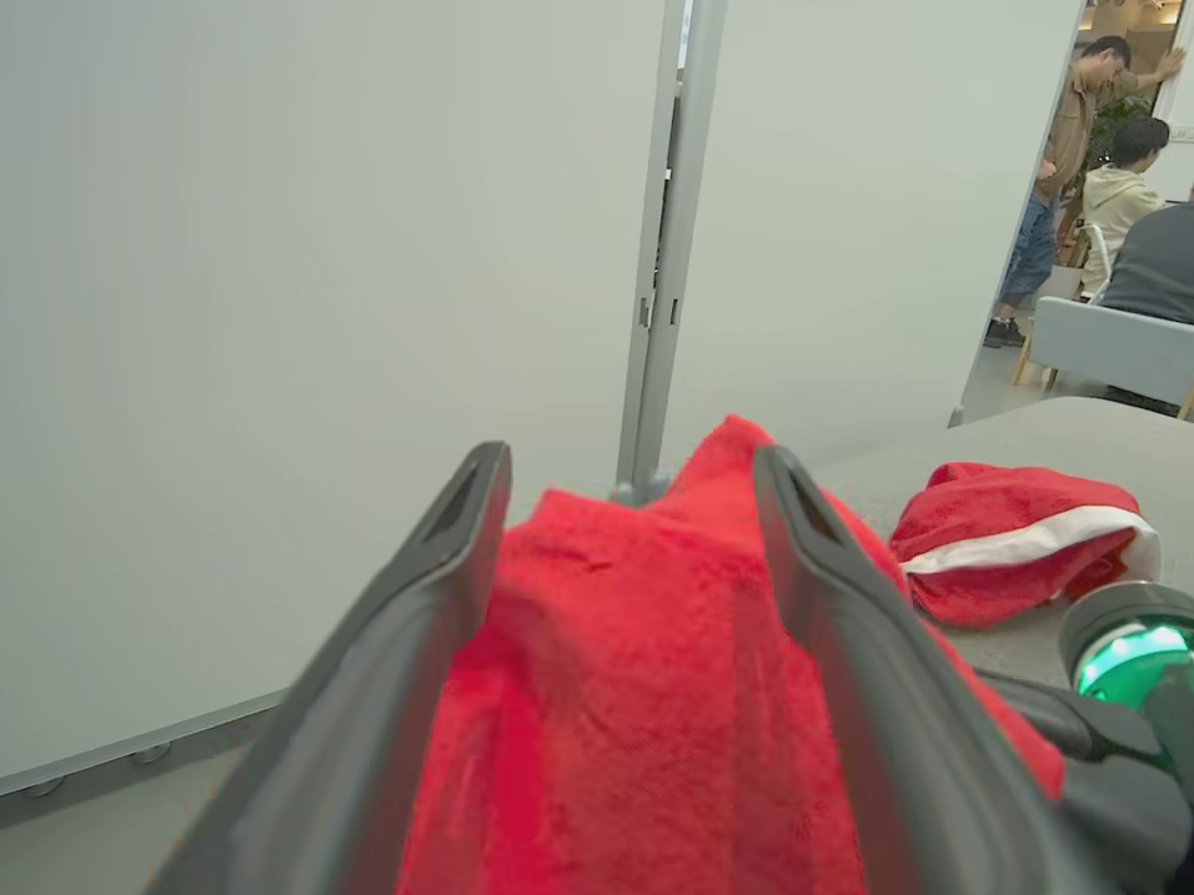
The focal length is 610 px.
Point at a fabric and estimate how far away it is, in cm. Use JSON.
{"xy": [1016, 538], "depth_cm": 42.2}
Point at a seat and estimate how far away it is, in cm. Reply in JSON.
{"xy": [1132, 351], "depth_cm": 231.2}
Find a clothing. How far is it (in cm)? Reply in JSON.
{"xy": [1188, 254], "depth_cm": 214.3}
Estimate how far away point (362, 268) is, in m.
0.556
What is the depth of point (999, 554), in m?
0.423
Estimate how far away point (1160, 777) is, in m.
0.117
